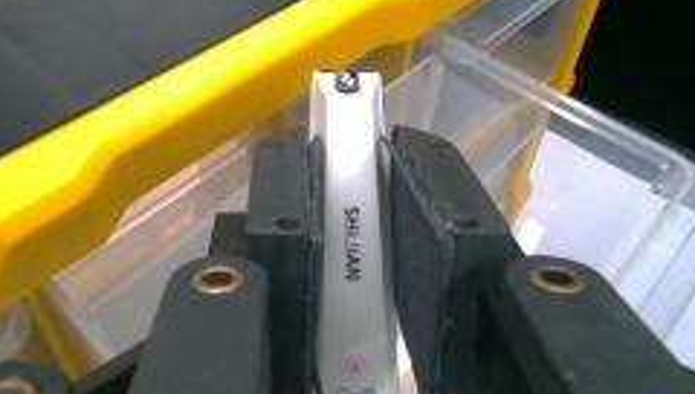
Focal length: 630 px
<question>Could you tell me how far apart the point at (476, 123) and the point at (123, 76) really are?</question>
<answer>Roughly 11 centimetres.</answer>
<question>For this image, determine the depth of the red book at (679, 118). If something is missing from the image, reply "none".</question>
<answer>none</answer>
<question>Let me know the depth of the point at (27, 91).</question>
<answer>It's roughly 12 centimetres from the lens.</answer>
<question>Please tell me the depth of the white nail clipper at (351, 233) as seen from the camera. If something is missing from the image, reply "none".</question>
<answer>That's 9 centimetres.</answer>
